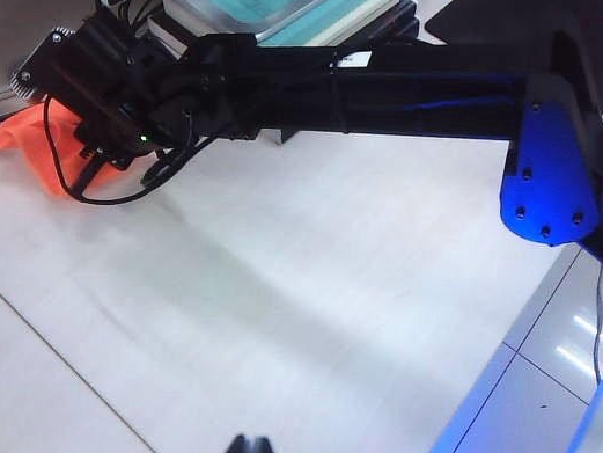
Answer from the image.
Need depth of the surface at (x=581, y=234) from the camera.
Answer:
Close to 32.4 centimetres.
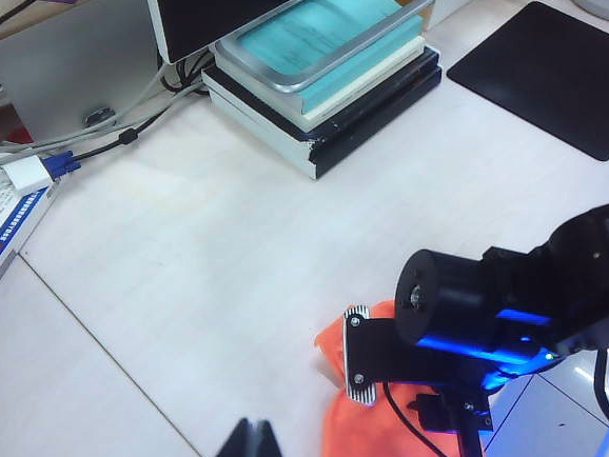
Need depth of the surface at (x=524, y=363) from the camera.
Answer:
Close to 31.4 centimetres.
